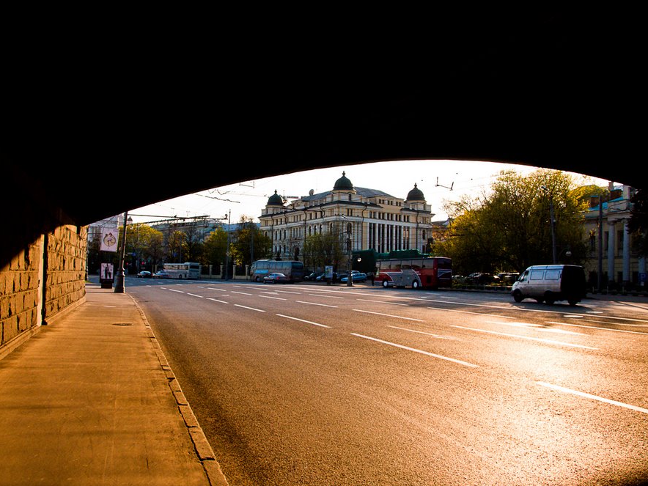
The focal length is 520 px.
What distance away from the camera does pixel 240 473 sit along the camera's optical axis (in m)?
4.44

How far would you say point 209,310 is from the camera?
897 inches

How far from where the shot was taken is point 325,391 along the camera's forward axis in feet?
24.9

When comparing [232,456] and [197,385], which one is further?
[197,385]

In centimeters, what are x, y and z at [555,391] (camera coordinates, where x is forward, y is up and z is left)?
(767, -217, -337)

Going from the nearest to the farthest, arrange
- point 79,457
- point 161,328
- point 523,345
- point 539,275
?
point 79,457 → point 523,345 → point 161,328 → point 539,275

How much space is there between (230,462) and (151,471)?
0.80 meters

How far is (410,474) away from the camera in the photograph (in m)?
4.50

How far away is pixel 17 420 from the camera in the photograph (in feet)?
17.7

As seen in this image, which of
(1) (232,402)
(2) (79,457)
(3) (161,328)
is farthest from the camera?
(3) (161,328)

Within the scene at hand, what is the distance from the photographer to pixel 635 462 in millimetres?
4877

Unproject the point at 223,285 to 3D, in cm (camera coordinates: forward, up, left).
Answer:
(5547, -454, 1076)

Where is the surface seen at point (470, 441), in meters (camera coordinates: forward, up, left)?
(5.41, -2.05, -1.51)

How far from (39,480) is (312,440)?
2507mm

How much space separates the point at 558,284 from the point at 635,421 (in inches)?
896

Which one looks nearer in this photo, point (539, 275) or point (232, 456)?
point (232, 456)

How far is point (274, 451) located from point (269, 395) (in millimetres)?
2303

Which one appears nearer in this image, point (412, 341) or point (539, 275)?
point (412, 341)

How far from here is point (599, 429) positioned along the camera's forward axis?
5.86 meters

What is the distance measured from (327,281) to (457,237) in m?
19.5

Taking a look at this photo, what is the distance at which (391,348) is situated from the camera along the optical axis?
11845mm

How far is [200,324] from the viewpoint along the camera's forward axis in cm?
1714

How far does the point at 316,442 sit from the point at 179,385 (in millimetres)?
2928
